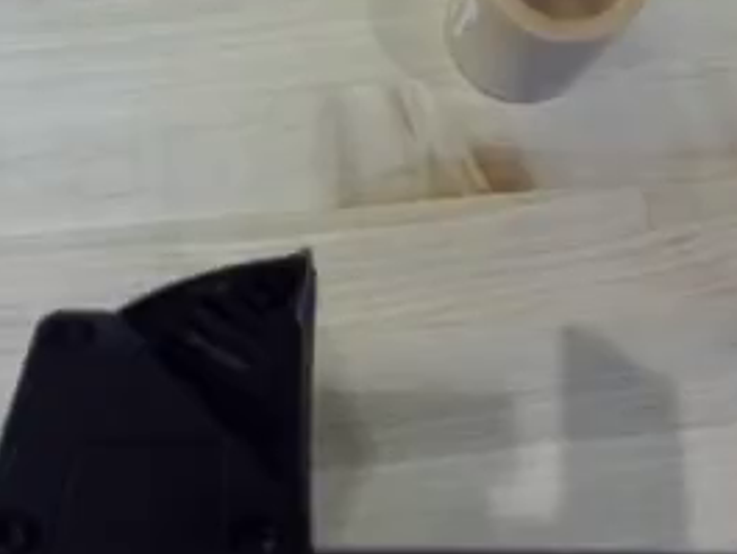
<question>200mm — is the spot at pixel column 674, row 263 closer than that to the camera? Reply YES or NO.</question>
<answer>NO</answer>
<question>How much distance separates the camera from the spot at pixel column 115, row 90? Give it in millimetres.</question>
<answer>365</answer>
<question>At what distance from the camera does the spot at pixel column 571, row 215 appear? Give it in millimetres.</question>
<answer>378</answer>
